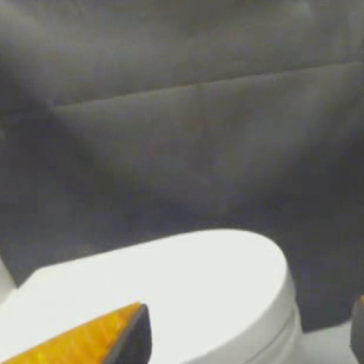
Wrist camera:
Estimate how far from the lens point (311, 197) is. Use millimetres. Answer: 815 mm.
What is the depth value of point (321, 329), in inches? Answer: 36.1 in.
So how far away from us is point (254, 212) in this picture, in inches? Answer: 33.0 in.
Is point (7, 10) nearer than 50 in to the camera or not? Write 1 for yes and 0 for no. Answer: 1
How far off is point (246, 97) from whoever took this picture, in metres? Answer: 0.780 m.
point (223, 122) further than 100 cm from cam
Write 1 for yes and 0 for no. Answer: 0
